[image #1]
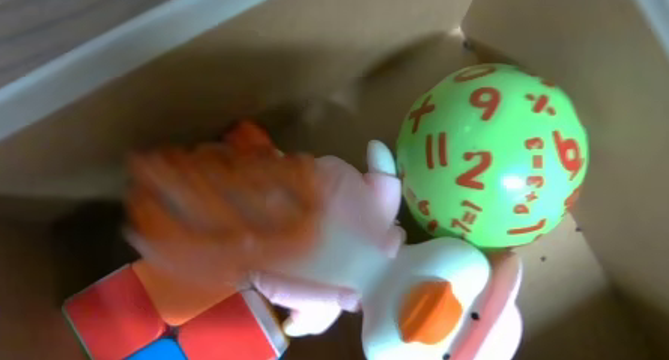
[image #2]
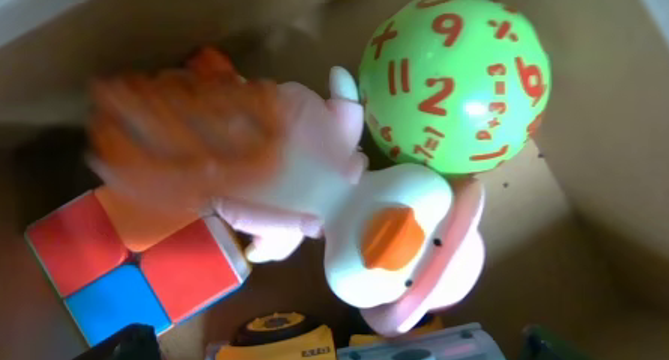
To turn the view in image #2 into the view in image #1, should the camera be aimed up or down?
Up
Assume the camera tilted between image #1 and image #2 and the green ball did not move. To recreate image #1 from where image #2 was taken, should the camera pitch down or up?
Up
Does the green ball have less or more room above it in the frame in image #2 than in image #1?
Less
